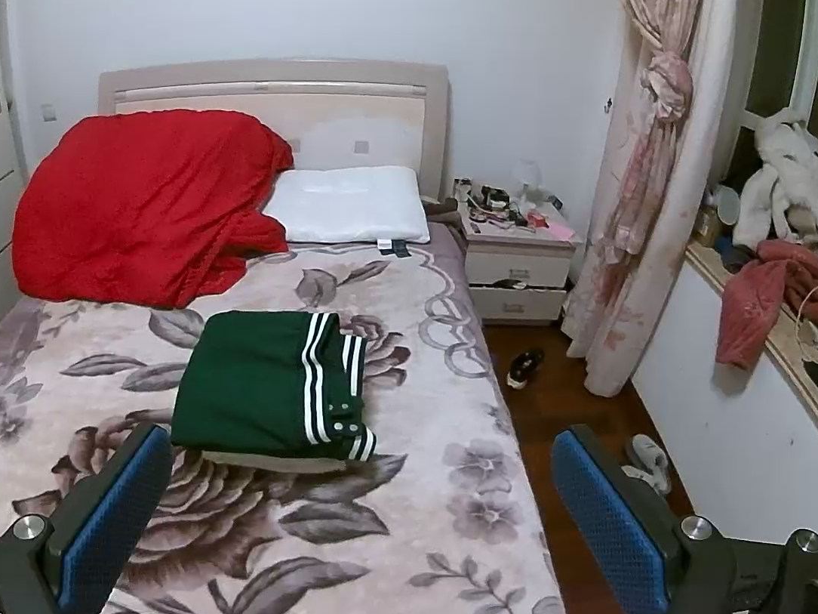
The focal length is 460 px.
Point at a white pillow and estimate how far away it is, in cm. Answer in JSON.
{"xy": [354, 202], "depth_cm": 169.3}
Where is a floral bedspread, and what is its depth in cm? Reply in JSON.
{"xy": [379, 608], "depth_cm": 71.3}
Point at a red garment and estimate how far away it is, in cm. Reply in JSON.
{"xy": [144, 205], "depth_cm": 132.1}
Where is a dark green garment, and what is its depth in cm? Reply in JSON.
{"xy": [270, 383], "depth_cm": 95.4}
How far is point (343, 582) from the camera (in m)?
0.752
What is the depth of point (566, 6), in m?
1.411
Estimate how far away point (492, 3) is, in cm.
143.2
